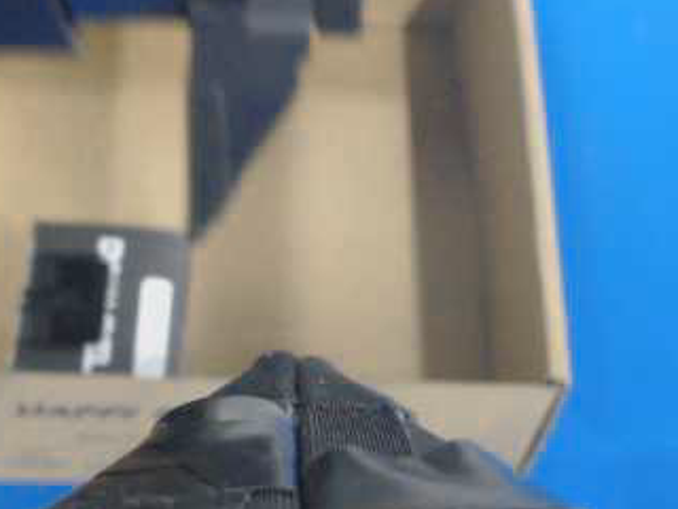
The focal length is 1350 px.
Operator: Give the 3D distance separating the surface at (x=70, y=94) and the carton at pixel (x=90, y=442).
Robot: From the surface at (x=70, y=94) to the carton at pixel (x=90, y=442) it is 14.8 centimetres.
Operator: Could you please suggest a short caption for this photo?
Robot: Gripper over an open cardboard box
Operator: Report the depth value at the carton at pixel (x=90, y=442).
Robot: The camera's distance to the carton at pixel (x=90, y=442) comes out to 36.7 centimetres.
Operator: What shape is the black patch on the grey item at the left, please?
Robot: Roughly square
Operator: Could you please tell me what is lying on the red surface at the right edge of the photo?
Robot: Nothing, and that surface is blue
